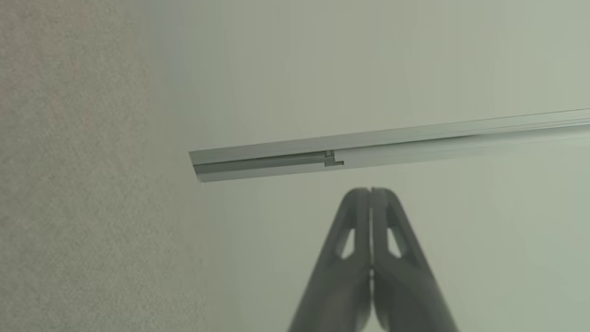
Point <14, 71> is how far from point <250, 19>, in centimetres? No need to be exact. 47 cm
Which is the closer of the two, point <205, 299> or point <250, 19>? Point <205, 299>
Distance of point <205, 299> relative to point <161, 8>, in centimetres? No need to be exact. 43 cm
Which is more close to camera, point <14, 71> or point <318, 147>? Point <14, 71>
